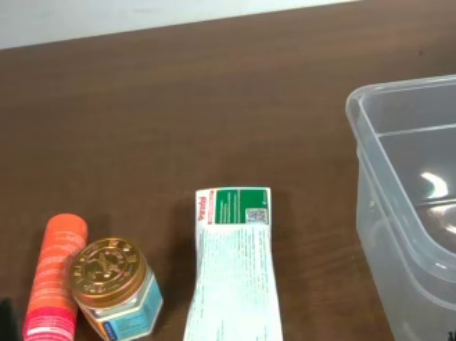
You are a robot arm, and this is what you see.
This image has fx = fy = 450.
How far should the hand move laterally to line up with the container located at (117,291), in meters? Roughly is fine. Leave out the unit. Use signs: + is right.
-0.06
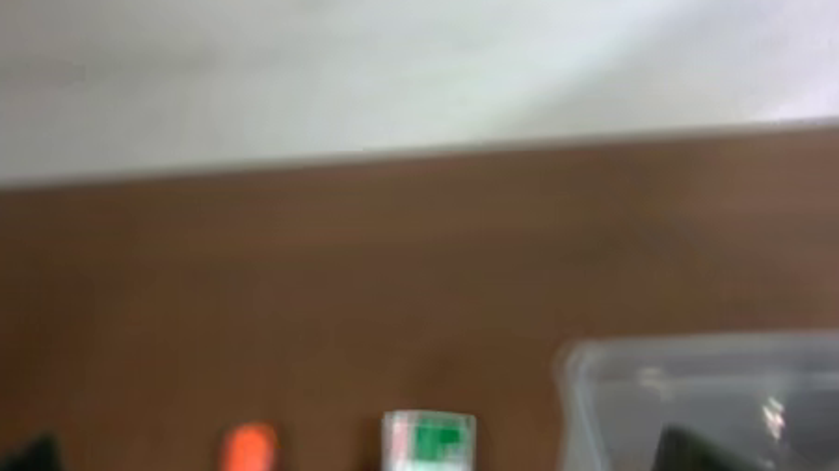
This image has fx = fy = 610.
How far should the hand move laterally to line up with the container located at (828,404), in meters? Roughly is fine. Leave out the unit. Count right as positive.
+0.27
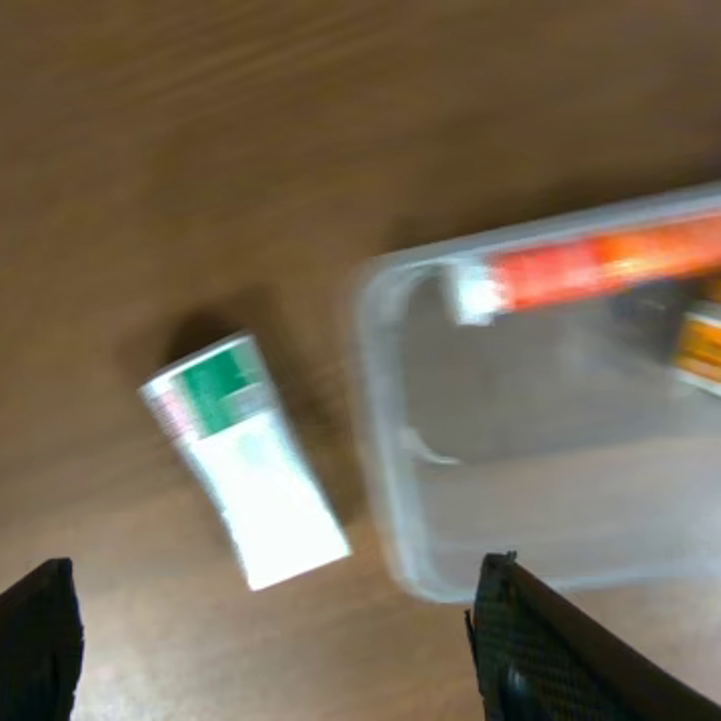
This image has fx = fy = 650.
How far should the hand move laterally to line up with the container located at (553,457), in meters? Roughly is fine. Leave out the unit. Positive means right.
+0.14
